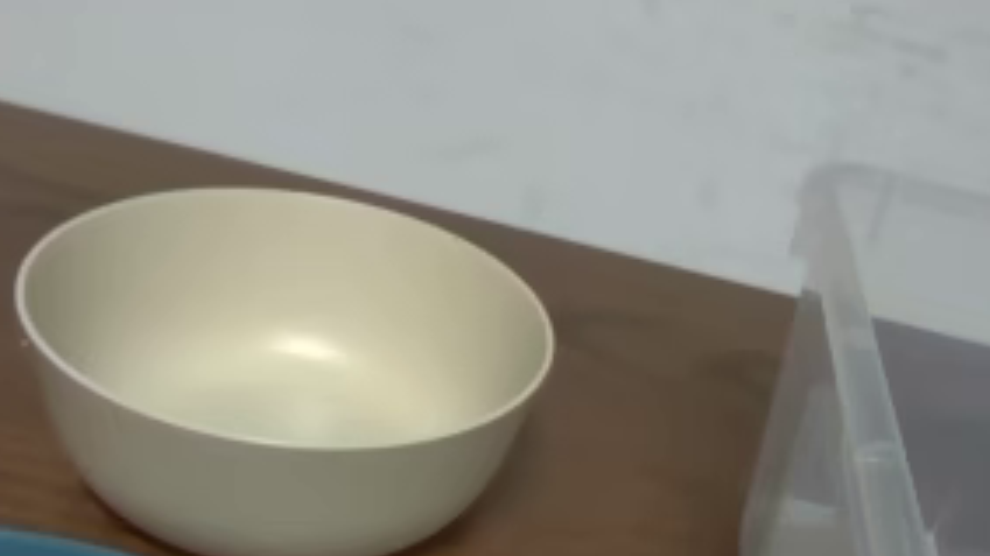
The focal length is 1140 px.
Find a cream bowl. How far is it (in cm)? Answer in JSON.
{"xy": [295, 351], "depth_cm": 43.9}
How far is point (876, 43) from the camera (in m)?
0.542
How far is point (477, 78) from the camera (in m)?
0.572
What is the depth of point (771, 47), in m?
0.548
